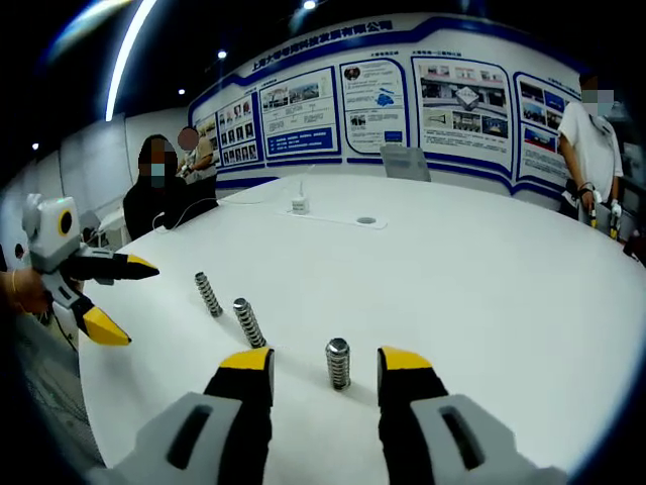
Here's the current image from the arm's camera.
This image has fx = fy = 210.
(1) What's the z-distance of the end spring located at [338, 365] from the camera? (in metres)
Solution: It's 0.122 metres away.
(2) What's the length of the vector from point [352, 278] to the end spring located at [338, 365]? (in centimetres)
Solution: The distance is about 16.2 centimetres.
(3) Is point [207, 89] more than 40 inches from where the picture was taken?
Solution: Yes.
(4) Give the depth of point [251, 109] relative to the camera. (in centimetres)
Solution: 242.5 centimetres from the camera.
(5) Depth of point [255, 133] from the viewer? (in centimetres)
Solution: Close to 259.7 centimetres.
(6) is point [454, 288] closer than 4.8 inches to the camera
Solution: No.
